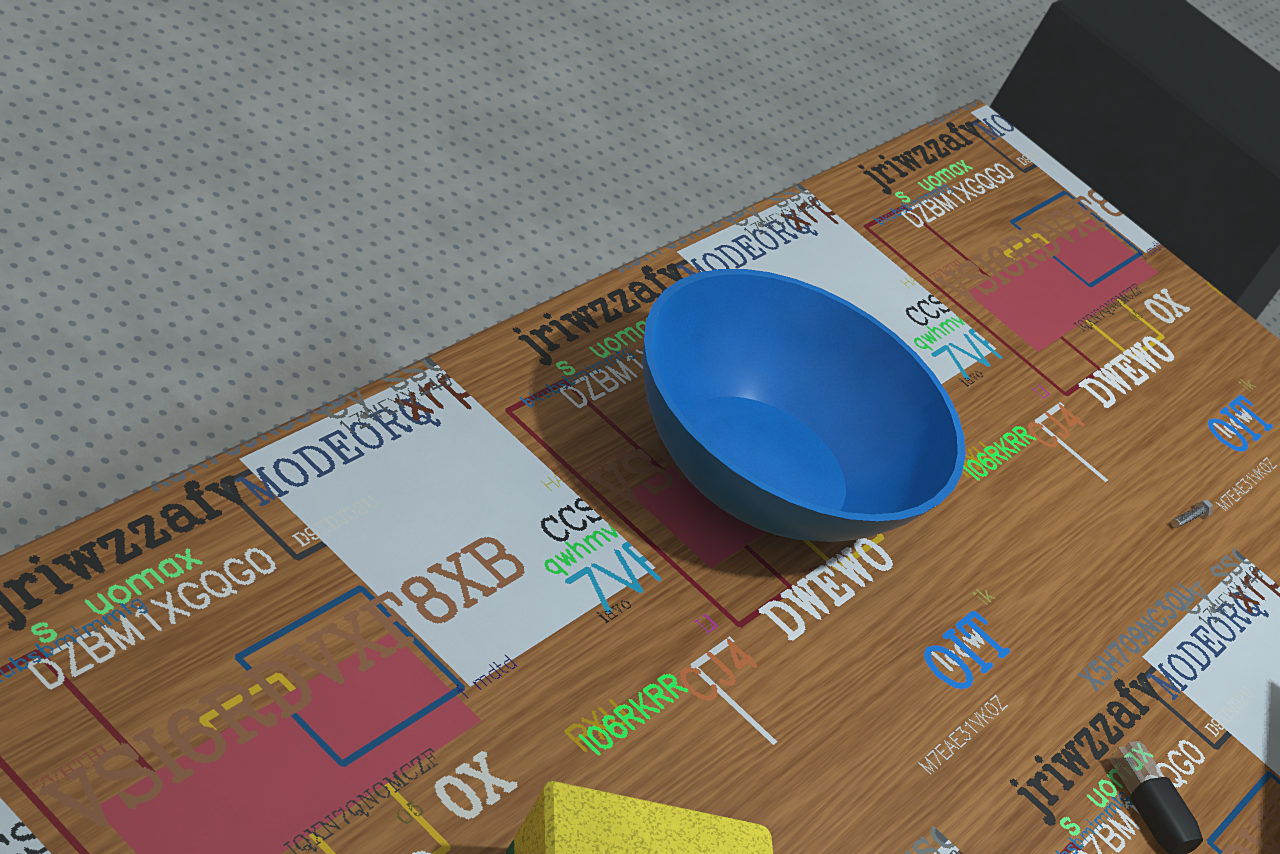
- Which one's nearer, the bolt located at [1194, 513] or the surface at [68, 203]? Reply in plain English.
- The bolt located at [1194, 513] is the nearer one.
- From where this photo was taken, how far away is the surface at [689, 480]? Use cm. Reply in plain English.
- It's 75.9 centimeters away.
- Next, the distance between the bowl located at [797, 407] and the surface at [775, 411]. Use cm. Reply in plain English.
- Roughly 0.9 centimeters.
- What distance separates the surface at [794, 308] from the plug located at [1157, 799]? Use cm. Reply in plain English.
- Best guess: 21.6 centimeters.
- Which of these two is further from the camera: the surface at [560, 806], the surface at [727, 456]? Reply in plain English.
- My answer is the surface at [727, 456].
- What's the camera's distance to the bowl located at [797, 407]? Use cm. Reply in plain English.
- Depth: 81.9 centimeters.
